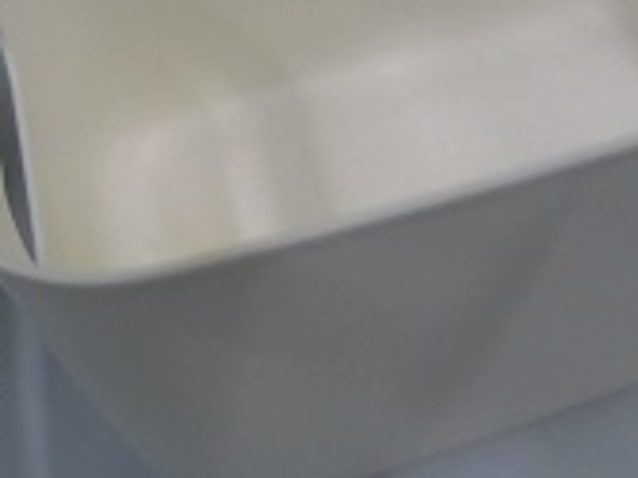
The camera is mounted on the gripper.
how far is the spot at (x=17, y=472) from the spot at (x=280, y=17) in real life
Roughly is fine. The distance is about 7 inches.
distance camera the spot at (x=17, y=472)
Roughly is fine. Depth: 10 inches.
Give me the depth of the spot at (x=296, y=108). Roughly is fine. Maybe 13 inches.
Could you estimate how far the spot at (x=280, y=17) is from the camera? Roughly is fine. Around 12 inches.
Depth of the spot at (x=506, y=166) from the viewer? Roughly is fine. Somewhere near 12 inches.
